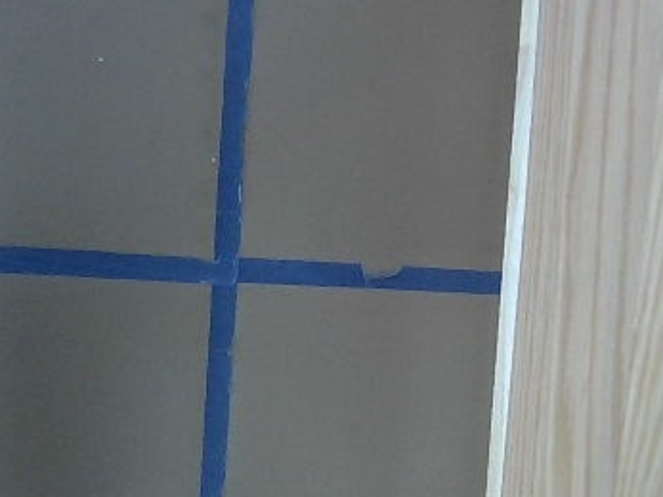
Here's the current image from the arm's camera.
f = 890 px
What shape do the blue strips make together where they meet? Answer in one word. Cross
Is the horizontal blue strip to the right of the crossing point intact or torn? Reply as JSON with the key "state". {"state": "torn"}
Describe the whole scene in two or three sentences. A flat, plain grey-brown surface is marked with two strips of blue tape, one running up and down and the other side to side. Along the right side is pale wood with visible grain and a lighter edge. No loose objects are resting on the surface.
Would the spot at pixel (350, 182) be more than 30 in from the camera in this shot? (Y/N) N
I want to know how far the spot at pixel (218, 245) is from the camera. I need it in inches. Roughly 13.4 in from the viewpoint.
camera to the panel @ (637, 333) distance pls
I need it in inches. 10.3 in from the camera.
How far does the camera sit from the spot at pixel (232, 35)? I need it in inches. 13.1 in, roughly.
